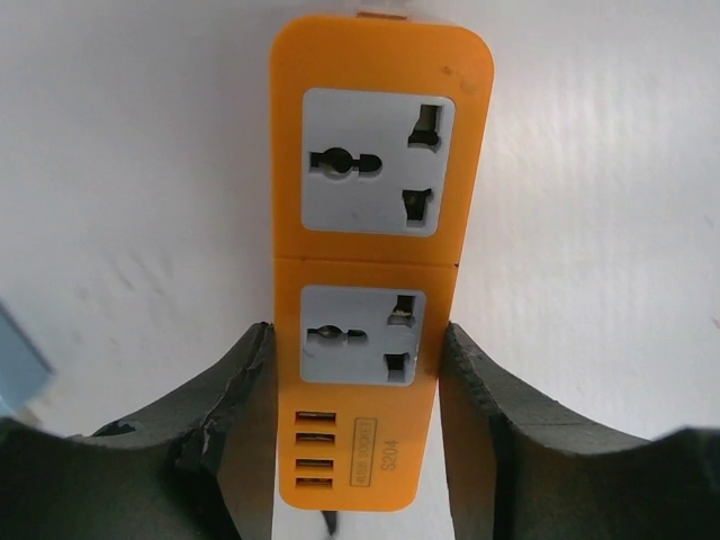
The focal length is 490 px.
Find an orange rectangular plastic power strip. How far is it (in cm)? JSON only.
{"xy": [349, 464], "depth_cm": 15.2}
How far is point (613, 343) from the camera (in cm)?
18.3
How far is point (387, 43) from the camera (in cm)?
9.8
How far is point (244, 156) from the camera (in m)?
0.17
